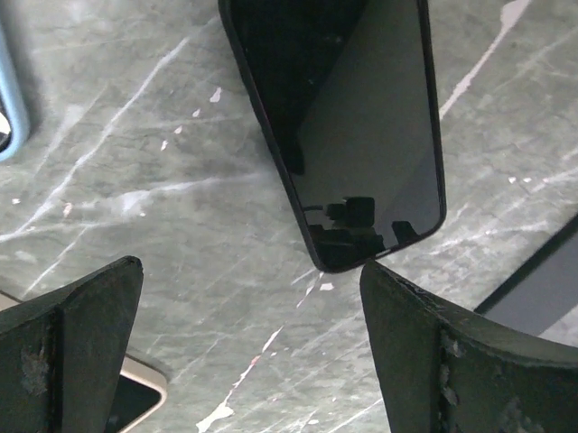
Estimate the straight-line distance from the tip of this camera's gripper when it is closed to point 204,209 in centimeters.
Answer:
4.9

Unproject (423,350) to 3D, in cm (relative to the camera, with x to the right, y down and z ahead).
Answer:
(3.1, 3.1, 9.1)

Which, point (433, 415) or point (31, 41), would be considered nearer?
point (433, 415)

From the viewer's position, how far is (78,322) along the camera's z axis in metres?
0.096

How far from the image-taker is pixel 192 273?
0.202 meters

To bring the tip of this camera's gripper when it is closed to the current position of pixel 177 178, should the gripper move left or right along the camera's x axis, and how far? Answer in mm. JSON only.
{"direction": "left", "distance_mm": 35}

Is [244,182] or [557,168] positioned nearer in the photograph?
[244,182]

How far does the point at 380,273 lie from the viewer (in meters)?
0.125

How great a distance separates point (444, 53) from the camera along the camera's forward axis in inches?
6.97

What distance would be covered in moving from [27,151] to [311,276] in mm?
152

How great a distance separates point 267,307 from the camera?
22.9cm

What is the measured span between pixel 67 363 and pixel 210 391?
0.604 feet

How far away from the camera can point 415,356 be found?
95 millimetres

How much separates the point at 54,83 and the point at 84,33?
2.2cm

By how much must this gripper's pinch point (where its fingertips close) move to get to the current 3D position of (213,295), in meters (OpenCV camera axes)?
(-0.027, 0.025, 0.065)

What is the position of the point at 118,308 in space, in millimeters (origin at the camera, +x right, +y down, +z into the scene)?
(-55, 30, 123)

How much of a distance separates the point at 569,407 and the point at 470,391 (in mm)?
19

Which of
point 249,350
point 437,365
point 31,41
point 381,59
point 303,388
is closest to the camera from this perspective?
point 437,365

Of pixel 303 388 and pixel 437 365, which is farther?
pixel 303 388

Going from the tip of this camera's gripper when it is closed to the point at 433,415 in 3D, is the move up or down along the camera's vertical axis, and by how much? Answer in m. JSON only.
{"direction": "down", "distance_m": 0.025}

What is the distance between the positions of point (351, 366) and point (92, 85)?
242mm

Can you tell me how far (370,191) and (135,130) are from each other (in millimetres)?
110

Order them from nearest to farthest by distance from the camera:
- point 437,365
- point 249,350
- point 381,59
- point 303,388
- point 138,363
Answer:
1. point 437,365
2. point 381,59
3. point 138,363
4. point 249,350
5. point 303,388

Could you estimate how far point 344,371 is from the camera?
28.2 centimetres

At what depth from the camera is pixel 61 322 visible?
3.48 inches

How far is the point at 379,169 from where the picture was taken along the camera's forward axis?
0.606 ft

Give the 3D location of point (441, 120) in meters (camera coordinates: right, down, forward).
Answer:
(0.074, -0.047, 0.195)
